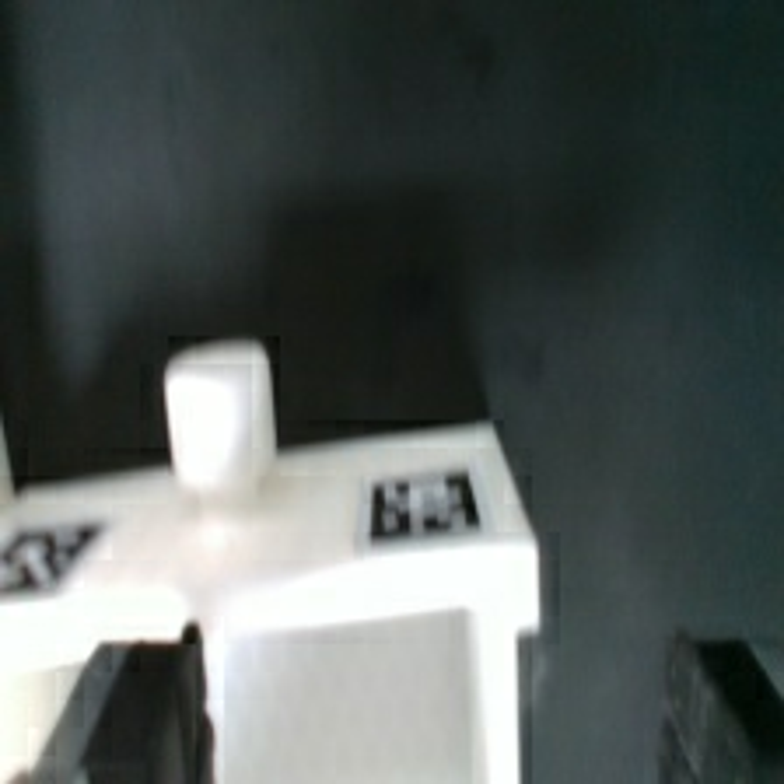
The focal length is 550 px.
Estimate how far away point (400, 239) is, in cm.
12.5
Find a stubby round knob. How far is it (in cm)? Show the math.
Location: (222, 414)
Edge pixels: (170, 421), (275, 410)
Span in the image = √((275 - 170)² + (421 - 410)²) = 106 px
Real span ≈ 1.9 cm
Distance from the camera = focal length · real span / span in the image = 550 · 1.9 / 106 = 9.9 cm
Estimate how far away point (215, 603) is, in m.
0.09
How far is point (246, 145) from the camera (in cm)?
12.2
